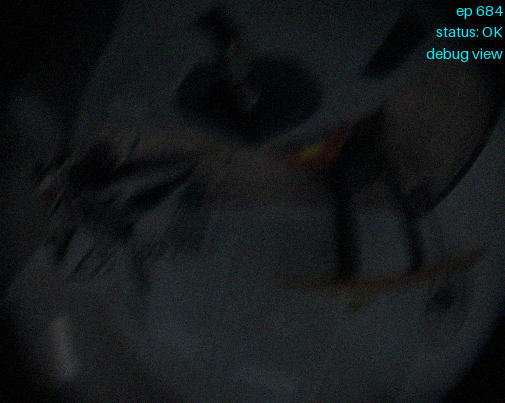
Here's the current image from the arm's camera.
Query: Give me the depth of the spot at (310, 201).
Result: 115.6 cm
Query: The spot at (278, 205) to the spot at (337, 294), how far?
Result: 106.7 cm
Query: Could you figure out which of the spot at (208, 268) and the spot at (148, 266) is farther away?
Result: The spot at (208, 268)
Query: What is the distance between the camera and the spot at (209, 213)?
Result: 168.8 cm
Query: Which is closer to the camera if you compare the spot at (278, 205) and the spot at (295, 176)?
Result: The spot at (295, 176)
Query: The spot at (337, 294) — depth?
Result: 74.5 cm
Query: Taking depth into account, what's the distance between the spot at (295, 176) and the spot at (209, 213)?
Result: 129.3 cm
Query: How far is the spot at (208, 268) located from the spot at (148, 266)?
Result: 64.0 cm
